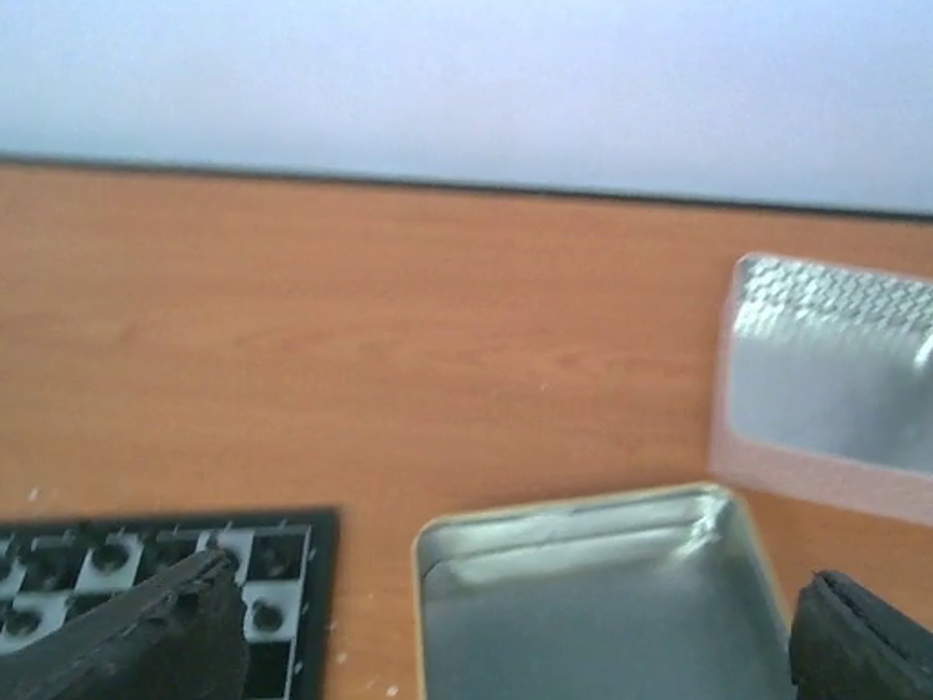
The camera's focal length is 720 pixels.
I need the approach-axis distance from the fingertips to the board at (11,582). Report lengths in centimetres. Roughly 21.6cm.
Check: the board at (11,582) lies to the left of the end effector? yes
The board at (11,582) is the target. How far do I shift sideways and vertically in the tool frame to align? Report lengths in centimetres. 28.7cm left, then 22.6cm down.
